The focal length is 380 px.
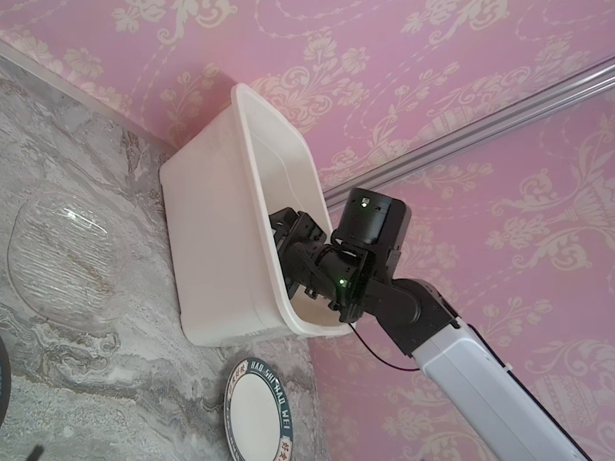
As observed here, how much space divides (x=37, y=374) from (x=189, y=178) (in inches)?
12.41

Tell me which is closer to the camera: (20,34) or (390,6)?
(20,34)

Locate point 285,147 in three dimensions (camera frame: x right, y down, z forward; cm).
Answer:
(-4.6, -13.2, 68.6)

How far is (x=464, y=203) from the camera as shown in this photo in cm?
85.6

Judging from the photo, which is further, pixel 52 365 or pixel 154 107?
pixel 154 107

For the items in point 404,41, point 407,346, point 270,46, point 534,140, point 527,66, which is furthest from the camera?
point 534,140

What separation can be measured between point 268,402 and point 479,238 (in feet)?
1.65

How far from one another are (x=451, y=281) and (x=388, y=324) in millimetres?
449

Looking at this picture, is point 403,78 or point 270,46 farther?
point 403,78

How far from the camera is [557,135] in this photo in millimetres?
823

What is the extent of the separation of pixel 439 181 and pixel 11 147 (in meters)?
0.78

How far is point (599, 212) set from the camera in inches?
30.10

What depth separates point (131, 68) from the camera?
1.689 feet

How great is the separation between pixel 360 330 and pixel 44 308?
66.2 centimetres

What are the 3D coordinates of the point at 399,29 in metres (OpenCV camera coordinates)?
(0.119, -0.262, 0.608)

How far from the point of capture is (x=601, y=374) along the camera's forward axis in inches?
27.59

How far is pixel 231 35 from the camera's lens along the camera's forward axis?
1.730 feet

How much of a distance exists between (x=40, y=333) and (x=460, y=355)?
1.337ft

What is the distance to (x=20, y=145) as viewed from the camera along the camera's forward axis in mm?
380

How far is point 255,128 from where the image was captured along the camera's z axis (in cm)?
62.0

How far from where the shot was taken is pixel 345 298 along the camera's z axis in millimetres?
441

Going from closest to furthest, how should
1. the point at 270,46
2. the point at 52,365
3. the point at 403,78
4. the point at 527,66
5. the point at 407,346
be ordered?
the point at 52,365 < the point at 407,346 < the point at 270,46 < the point at 403,78 < the point at 527,66

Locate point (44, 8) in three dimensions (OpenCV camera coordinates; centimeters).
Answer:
(-30.6, -24.2, 41.4)
